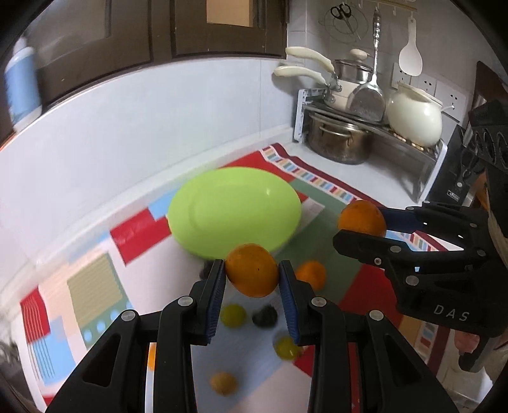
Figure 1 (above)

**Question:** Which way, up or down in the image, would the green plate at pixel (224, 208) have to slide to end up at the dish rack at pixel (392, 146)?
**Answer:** Up.

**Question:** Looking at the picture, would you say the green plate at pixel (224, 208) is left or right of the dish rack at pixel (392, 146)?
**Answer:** Left.

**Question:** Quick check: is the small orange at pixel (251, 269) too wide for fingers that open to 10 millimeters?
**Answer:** Yes.

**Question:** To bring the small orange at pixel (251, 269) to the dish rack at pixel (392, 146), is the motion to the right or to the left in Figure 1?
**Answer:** Right.

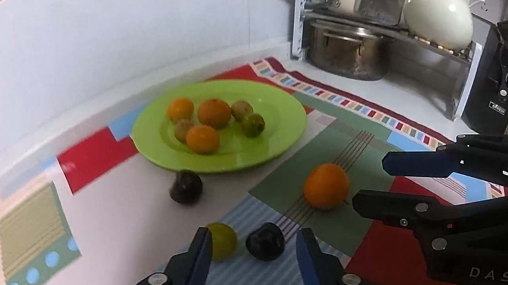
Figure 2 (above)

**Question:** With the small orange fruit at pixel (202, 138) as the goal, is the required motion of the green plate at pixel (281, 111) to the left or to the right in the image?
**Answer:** Left.

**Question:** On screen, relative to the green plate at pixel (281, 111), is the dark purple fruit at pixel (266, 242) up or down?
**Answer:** Down.

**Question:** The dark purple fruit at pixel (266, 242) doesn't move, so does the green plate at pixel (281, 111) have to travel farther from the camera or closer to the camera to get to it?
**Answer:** Closer.

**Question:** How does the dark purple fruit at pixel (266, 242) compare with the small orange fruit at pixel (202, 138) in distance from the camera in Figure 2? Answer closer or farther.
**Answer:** Closer.

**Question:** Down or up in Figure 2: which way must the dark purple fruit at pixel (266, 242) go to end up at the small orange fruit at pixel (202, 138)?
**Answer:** Up.

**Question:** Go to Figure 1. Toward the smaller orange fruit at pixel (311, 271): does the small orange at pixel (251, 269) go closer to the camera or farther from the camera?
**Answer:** Farther.

